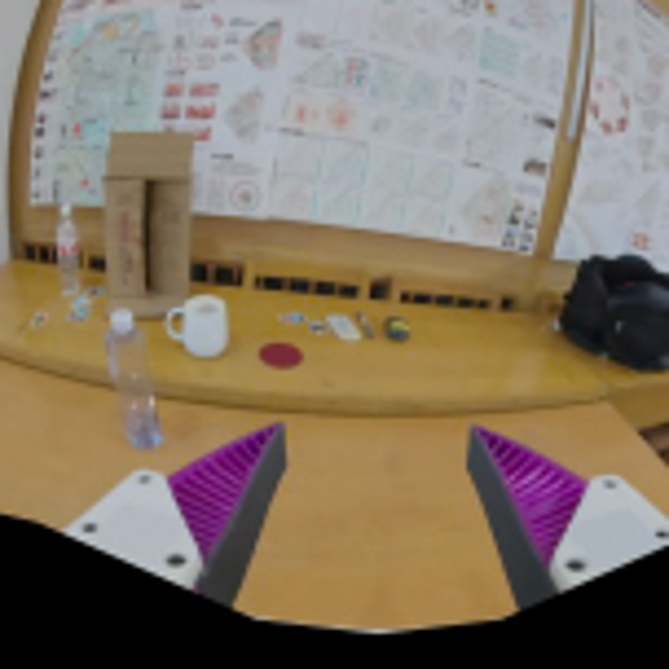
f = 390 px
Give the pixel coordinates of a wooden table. (415, 389)
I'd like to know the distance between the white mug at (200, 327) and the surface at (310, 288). about 18.9 in
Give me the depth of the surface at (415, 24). about 29.9 in
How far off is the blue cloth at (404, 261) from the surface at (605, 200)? not in view
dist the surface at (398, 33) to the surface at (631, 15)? about 38.2 in
